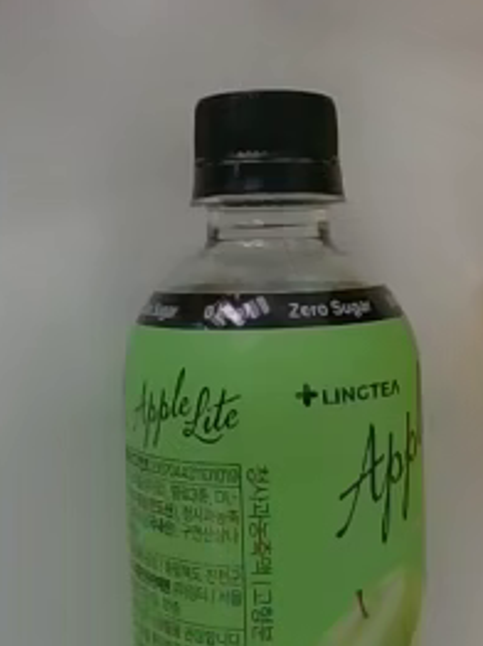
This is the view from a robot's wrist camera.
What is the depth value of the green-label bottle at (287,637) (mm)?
181
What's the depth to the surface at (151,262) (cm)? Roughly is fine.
23
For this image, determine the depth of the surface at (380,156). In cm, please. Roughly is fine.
25
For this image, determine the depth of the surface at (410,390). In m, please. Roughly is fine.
0.19
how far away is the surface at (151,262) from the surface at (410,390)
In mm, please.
75
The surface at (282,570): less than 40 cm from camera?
yes
